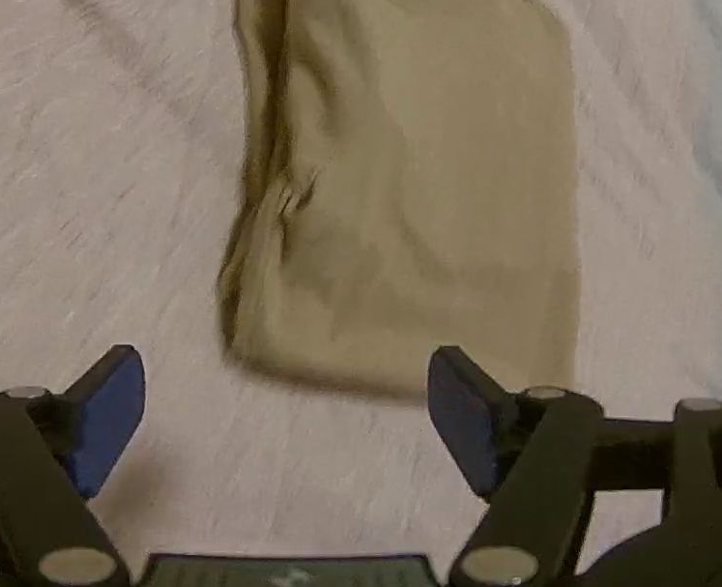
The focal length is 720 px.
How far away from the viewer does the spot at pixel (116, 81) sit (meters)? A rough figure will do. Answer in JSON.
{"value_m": 0.26}
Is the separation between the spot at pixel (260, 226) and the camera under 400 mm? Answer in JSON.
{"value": true}
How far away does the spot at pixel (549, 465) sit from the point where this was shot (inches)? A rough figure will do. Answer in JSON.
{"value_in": 3}
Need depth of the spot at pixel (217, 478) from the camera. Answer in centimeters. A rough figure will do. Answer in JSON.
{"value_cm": 27}
